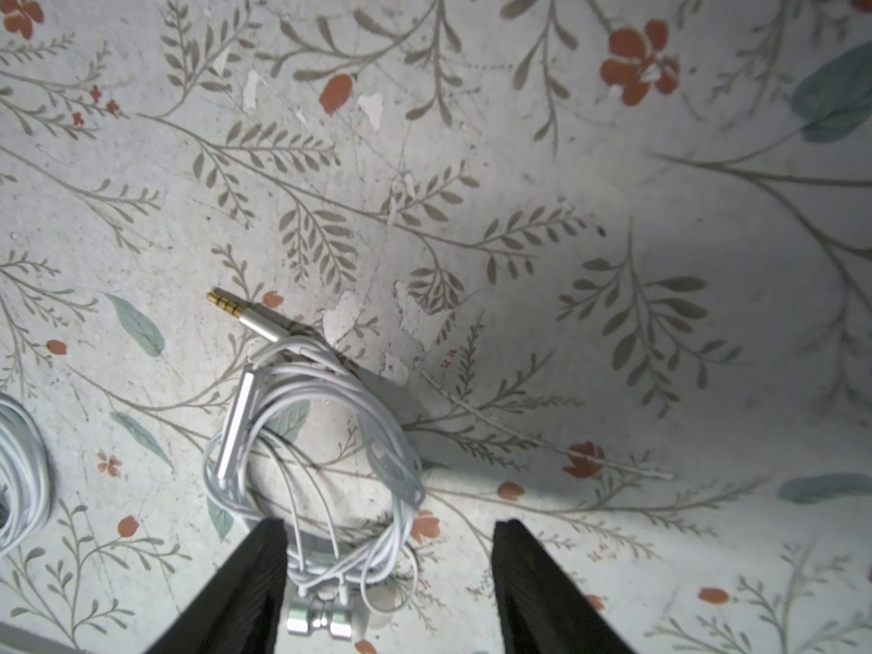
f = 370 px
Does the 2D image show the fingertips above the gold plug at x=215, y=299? no
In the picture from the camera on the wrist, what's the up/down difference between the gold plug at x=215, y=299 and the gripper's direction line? up by 0.040 m
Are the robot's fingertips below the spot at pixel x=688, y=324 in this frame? yes
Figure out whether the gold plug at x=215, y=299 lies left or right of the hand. left
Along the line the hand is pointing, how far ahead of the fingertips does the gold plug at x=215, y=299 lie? approximately 0.051 m
